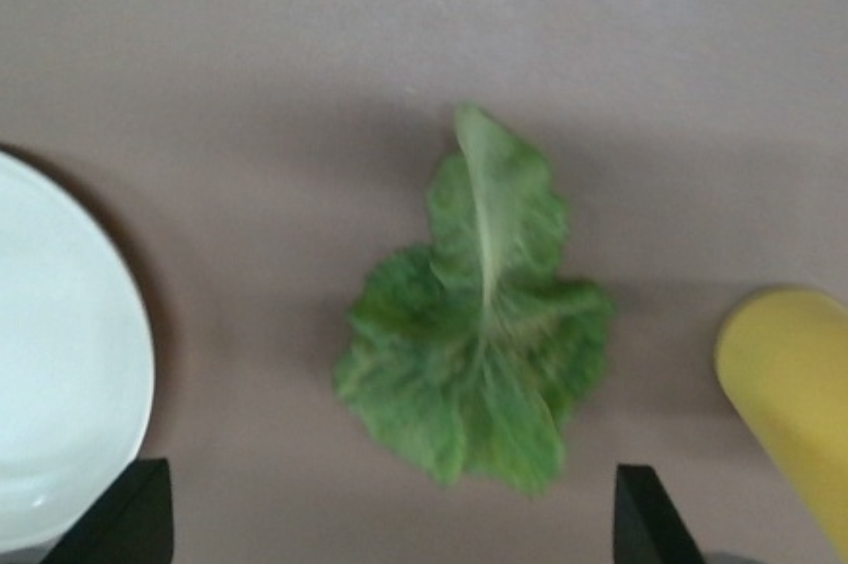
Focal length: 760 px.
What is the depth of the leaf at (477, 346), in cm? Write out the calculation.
Physical span ≈ 14.2 cm
Opposite edges: (415, 464), (558, 197)
Apparent span = √((558 - 415)² + (464 - 197)²) = 303 px
Distance = focal length · physical span / apparent span = 760 · 14.2 / 303 = 35.6 cm
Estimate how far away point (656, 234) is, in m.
0.332
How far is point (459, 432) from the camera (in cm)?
34.0
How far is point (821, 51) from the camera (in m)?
0.312
